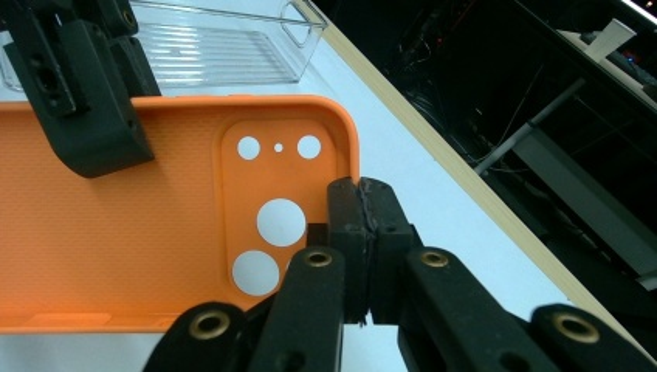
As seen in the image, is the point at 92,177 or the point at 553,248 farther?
the point at 553,248

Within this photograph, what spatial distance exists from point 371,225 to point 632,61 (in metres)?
1.544

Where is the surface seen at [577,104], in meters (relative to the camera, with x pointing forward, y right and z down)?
(1.349, 1.012, -0.332)

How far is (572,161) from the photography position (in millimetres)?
1424

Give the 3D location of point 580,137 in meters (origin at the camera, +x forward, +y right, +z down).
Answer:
(1.418, 1.077, -0.210)

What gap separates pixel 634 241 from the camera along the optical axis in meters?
1.338

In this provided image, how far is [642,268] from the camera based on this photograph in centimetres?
135.2

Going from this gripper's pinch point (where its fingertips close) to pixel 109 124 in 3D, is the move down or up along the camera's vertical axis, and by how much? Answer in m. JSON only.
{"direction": "up", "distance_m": 0.025}

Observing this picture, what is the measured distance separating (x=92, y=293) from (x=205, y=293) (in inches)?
1.52

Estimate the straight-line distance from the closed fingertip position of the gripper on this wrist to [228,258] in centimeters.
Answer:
4.7

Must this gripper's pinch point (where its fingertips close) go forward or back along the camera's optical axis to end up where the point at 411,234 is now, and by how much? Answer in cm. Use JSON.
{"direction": "back", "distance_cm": 3.7}

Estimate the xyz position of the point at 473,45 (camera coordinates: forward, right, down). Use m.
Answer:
(1.728, 0.757, -0.728)

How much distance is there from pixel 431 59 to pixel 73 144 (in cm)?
209.2

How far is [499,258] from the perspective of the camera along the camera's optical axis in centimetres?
33.9

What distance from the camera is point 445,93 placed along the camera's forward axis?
6.151 feet

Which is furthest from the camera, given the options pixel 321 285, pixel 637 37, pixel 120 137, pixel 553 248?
pixel 637 37

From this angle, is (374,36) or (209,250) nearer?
(209,250)

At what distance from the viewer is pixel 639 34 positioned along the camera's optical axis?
117.1 centimetres

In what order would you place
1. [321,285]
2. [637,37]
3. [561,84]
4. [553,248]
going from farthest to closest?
[561,84] → [637,37] → [553,248] → [321,285]

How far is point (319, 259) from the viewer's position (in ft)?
0.234

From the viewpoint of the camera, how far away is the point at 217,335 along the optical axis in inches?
2.09

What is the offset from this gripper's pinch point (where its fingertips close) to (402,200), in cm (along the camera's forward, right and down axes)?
(21.9, 6.5, 0.6)

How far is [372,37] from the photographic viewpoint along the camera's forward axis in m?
1.572

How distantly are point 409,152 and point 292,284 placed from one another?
0.349 meters

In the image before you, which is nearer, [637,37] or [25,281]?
[25,281]

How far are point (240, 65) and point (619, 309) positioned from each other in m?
0.946

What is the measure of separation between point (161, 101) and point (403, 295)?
0.087 metres
